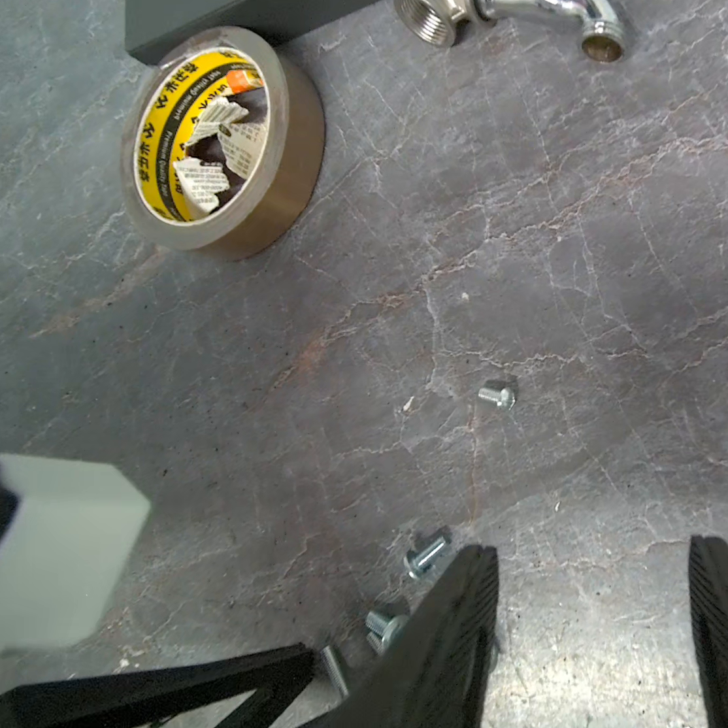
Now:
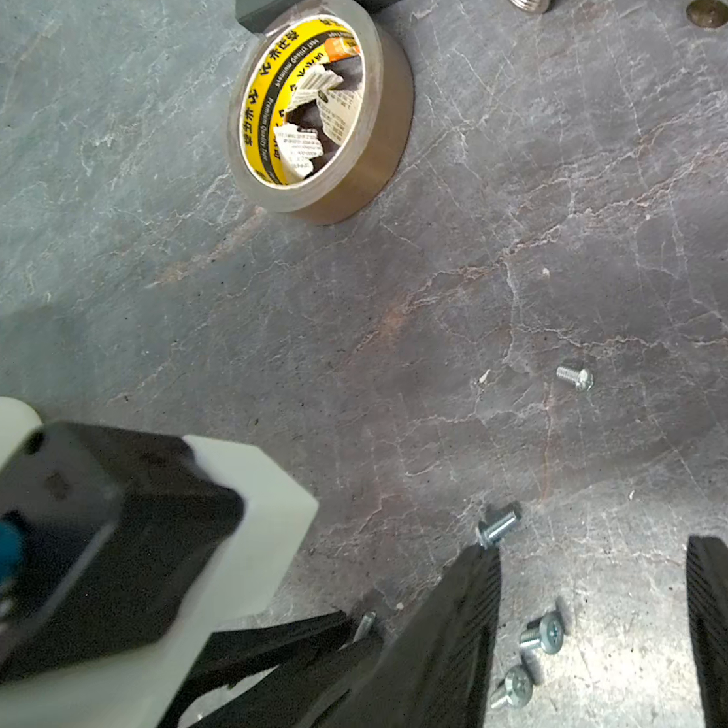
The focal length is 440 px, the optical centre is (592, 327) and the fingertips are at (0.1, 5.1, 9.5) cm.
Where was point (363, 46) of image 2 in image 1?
[267, 79]
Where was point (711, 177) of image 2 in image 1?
[615, 199]
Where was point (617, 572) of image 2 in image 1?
[547, 584]
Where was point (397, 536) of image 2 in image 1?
[324, 577]
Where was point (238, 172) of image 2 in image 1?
[134, 209]
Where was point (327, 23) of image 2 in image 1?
[228, 56]
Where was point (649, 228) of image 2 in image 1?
[561, 249]
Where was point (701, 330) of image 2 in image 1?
[613, 343]
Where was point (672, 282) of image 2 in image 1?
[584, 299]
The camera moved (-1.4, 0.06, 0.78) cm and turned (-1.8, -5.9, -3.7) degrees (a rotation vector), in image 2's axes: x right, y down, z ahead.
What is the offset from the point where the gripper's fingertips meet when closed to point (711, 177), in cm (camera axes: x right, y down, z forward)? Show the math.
Match in image 1: (615, 199)
Lens distortion: small
With the camera's turn undone = (615, 199) rotated by (1.8, 5.9, 3.7) degrees = (670, 186)
Shift in x = 670 − 711 = -41 px
Pixels from centre = 670 − 592 = 78 px
Depth = (focal length × move right − pixels from centre × move ahead) ÷ shift = (440 × (-1.4) − 78 × 0.78) ÷ (-41) = (-616 − 60.84) ÷ (-41) = -676.84 ÷ (-41) = 16.5 cm
Right of the camera ≈ 4.5 cm
Down from the camera ≈ -5.2 cm
From the fingertips = (right, down, depth) − fingertips = (4.5, -5.2, 16.5) − (0.1, 5.1, 9.5) = (4.4, -10.3, 7.0) cm
Between the fingers? no
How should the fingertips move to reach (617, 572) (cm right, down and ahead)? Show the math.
Match in image 1: (547, 584)
Lens distortion: small
With the camera's turn undone = (547, 584) rotated by (1.8, 5.9, 3.7) degrees = (577, 562)
Shift in x = 577 − 617 = -40 px
Pixels from centre = 577 − 592 = -15 px
Depth = (focal length × move right − pixels from centre × move ahead) ÷ shift = (440 × (-1.4) − (-15) × 0.78) ÷ (-40) = (-616 − (-11.7)) ÷ (-40) = -604.3 ÷ (-40) = 15.1 cm
Right of the camera ≈ 0.9 cm
Down from the camera ≈ 7.9 cm
From the fingertips = (right, down, depth) − fingertips = (0.9, 7.9, 15.1) − (0.1, 5.1, 9.5) = (0.8, 2.8, 5.6) cm
Between the fingers? no
